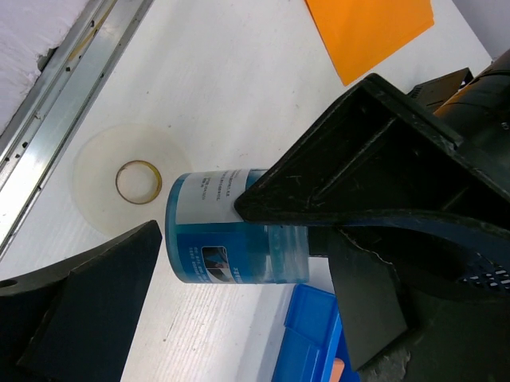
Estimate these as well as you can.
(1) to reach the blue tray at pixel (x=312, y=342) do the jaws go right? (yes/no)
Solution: Yes
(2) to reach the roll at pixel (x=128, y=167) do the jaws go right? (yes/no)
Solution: No
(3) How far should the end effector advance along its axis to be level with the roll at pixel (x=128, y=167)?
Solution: 0.124 m
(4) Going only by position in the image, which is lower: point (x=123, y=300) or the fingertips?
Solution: Point (x=123, y=300)
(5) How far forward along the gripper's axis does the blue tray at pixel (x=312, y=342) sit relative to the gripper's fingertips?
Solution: 0.007 m
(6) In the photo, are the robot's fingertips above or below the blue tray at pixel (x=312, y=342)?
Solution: Above
